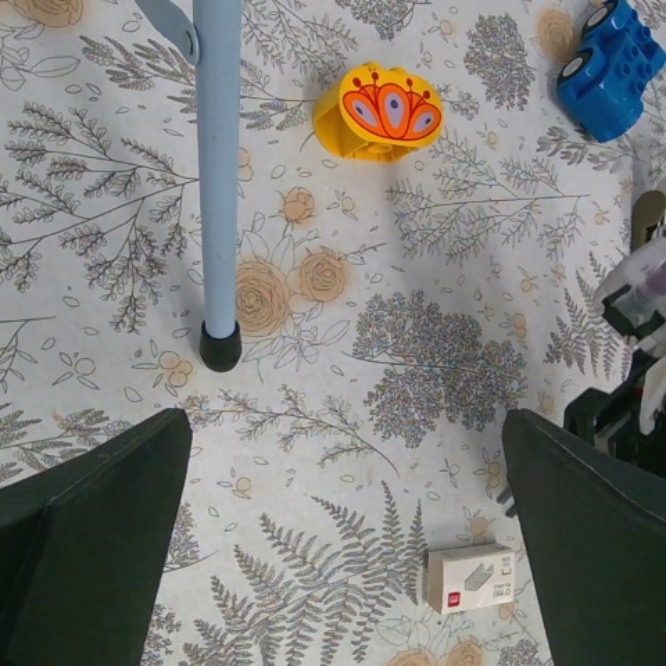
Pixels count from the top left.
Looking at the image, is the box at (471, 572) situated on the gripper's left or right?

right

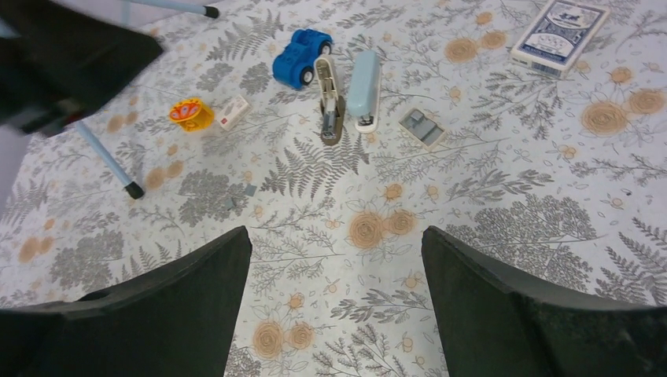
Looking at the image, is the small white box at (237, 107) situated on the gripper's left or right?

left

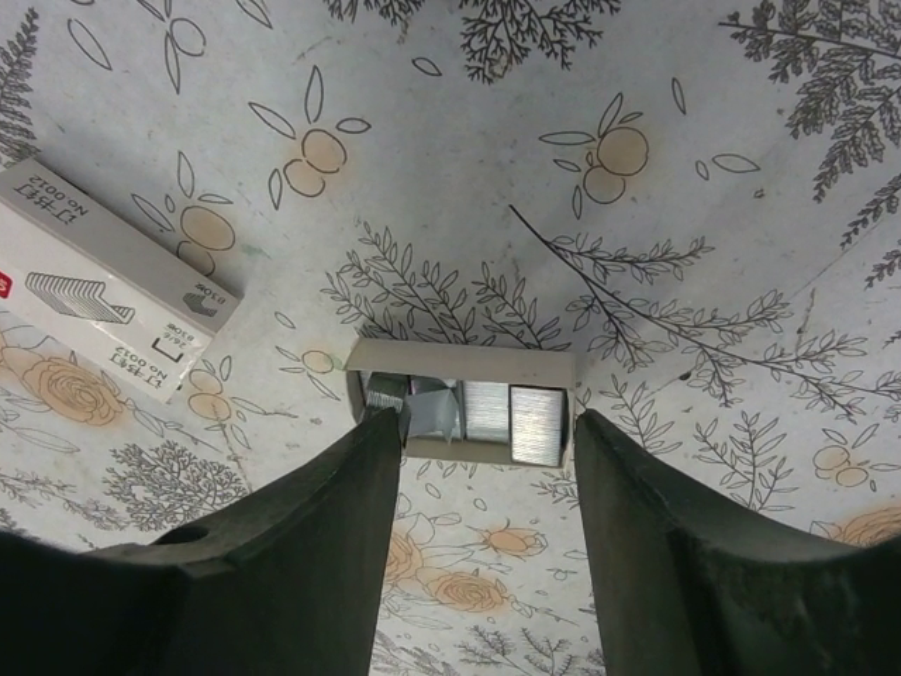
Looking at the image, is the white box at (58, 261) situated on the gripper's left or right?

left

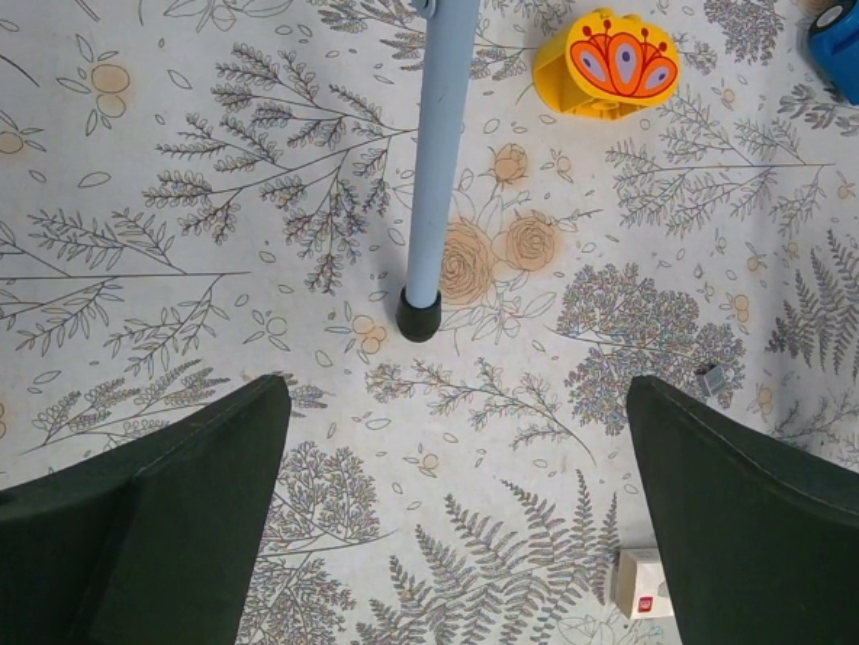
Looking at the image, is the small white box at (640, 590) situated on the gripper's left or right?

right

